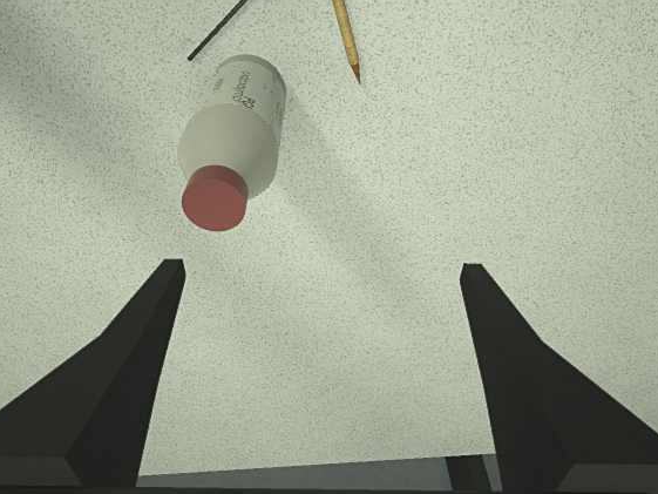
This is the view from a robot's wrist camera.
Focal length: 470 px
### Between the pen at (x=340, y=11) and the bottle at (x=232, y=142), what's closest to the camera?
bottle

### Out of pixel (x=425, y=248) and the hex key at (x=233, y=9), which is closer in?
hex key at (x=233, y=9)

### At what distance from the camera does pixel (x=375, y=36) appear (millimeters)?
313

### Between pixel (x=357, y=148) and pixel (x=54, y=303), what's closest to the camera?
pixel (x=357, y=148)

